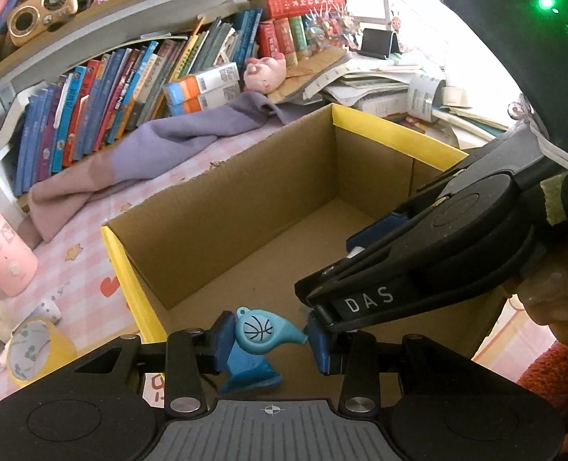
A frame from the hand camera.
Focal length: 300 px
Operator: what depth is the cardboard box at [392, 134] at
(A) 0.119 m
(B) 0.464 m
(C) 0.235 m
(D) 0.919 m
Robot: (C) 0.235 m
Operator: In this picture, how far from the camera is the light-blue whistle at [261, 330]?
(A) 0.290 m
(B) 0.142 m
Robot: (B) 0.142 m
Operator: Let me know the depth of the spot at pixel [25, 308].
(A) 0.578 m
(B) 0.156 m
(C) 0.300 m
Robot: (C) 0.300 m
Operator: Camera distance of the spot at pixel [446, 380]?
(A) 0.038 m
(B) 0.061 m
(C) 0.023 m
Robot: (B) 0.061 m
Operator: For this image, determine the depth of the spot at pixel [213, 48].
(A) 0.533 m
(B) 0.977 m
Robot: (A) 0.533 m
Operator: In this image, is the spot at pixel [106, 175] over 1 m away from the camera?
(A) Yes
(B) No
Robot: (B) No
Operator: Between the spot at pixel [241, 42] and the spot at pixel [508, 307], what's closest to the camera?
(A) the spot at pixel [241, 42]
(B) the spot at pixel [508, 307]
Robot: (B) the spot at pixel [508, 307]
Operator: What's the z-distance of the spot at pixel [219, 279] from the camera?
(A) 0.179 m
(B) 0.288 m
Robot: (B) 0.288 m
